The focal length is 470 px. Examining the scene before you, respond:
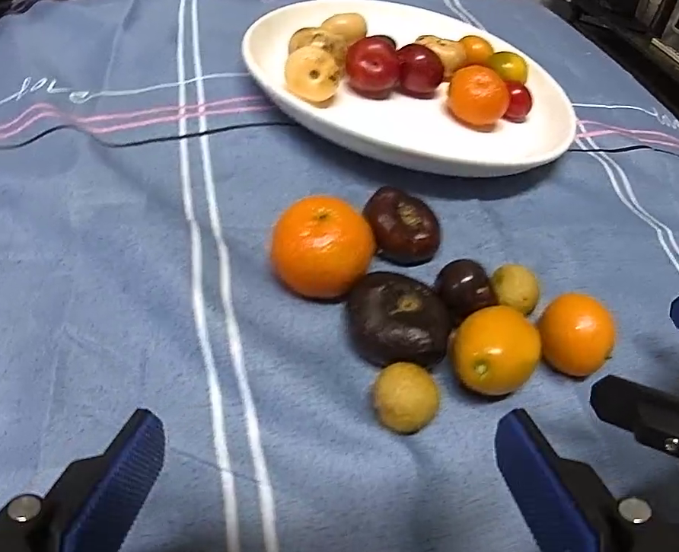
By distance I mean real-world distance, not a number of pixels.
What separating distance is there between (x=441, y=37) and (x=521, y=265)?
230mm

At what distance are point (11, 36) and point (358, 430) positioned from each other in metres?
0.51

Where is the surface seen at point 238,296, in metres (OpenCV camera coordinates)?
(-0.044, 0.009, 0.201)

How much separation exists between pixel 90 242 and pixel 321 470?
0.15 metres

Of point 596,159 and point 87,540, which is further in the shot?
point 596,159

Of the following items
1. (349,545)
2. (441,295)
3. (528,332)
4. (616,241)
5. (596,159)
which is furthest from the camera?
(596,159)

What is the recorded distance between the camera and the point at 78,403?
162mm

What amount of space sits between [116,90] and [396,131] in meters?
0.21

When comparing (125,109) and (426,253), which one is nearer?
(426,253)

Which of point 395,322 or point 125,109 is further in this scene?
point 125,109

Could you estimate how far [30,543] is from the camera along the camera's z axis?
5.8 cm

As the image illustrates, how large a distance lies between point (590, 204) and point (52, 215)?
336 mm

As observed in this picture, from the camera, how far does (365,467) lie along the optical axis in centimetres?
16.7

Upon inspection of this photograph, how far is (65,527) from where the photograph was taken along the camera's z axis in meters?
0.06

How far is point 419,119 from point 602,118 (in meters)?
0.21

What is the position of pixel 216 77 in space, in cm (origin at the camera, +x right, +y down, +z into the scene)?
(-9.1, -15.0, 32.1)

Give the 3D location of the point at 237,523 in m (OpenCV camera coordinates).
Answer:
(-0.036, 0.087, 0.146)

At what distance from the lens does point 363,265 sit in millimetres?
202

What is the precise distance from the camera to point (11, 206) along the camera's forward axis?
21.3 centimetres

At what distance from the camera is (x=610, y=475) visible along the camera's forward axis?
0.17m

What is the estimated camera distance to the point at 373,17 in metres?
0.39

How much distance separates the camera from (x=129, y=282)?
19.8 cm

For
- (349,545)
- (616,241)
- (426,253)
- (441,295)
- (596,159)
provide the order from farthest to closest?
1. (596,159)
2. (616,241)
3. (426,253)
4. (441,295)
5. (349,545)
